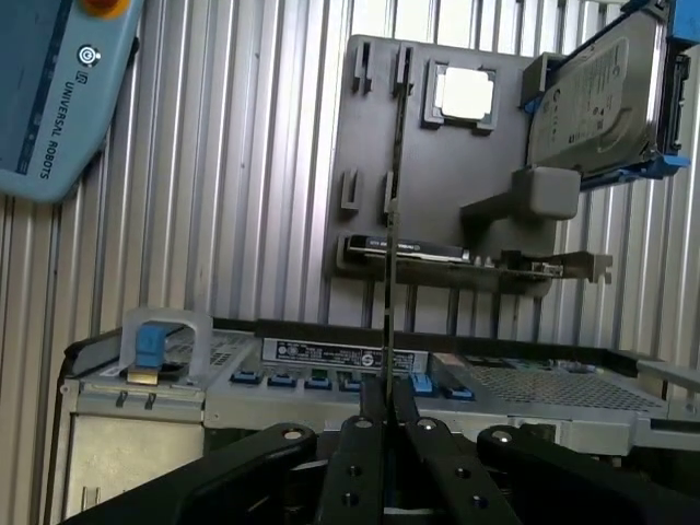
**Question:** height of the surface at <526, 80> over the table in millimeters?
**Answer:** 22 mm.

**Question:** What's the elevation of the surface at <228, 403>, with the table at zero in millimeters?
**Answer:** 167 mm.

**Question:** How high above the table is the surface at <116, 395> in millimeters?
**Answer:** 165 mm.

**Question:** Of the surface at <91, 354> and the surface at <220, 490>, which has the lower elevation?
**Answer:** The surface at <91, 354>.

